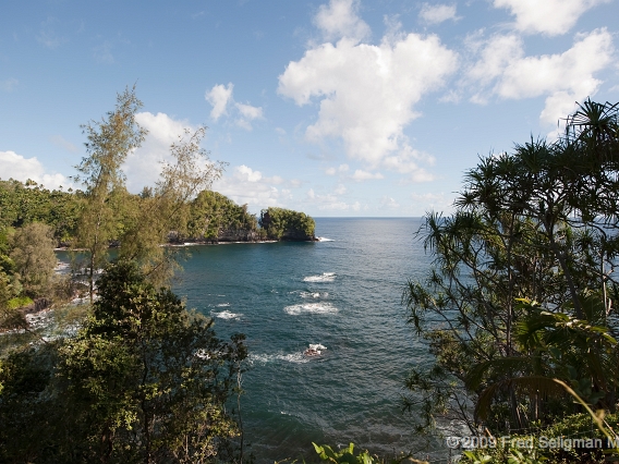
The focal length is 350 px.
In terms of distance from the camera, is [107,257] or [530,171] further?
[107,257]

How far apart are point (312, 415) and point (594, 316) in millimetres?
12585

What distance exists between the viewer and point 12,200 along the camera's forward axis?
227ft

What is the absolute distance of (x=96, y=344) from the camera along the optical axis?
7441mm

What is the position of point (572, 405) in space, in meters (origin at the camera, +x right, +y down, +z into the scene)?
(5.32, 3.53, 7.34)

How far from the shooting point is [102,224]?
10.9 metres

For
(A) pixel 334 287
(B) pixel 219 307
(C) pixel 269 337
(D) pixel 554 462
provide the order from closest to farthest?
(D) pixel 554 462 → (C) pixel 269 337 → (B) pixel 219 307 → (A) pixel 334 287

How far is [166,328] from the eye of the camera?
346 inches

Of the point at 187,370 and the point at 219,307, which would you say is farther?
the point at 219,307

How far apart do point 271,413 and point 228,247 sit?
61.4 m

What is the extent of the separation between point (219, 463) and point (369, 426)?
685 cm

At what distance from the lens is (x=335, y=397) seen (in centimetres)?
1672

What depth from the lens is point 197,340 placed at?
9.19 m

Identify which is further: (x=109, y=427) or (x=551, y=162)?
(x=109, y=427)

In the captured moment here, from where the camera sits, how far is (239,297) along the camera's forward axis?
109ft

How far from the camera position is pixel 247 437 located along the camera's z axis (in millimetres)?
13690

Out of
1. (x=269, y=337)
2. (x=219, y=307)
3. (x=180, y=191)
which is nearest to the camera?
(x=180, y=191)

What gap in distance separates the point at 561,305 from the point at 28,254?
35909mm

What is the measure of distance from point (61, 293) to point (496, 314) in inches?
508

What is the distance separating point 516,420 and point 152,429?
8.93 m

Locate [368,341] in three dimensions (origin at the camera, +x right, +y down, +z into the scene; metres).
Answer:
(3.85, 7.18, 23.09)

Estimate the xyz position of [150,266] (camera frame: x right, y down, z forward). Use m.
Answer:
(-5.45, 1.18, 11.76)

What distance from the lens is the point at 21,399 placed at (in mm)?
7046
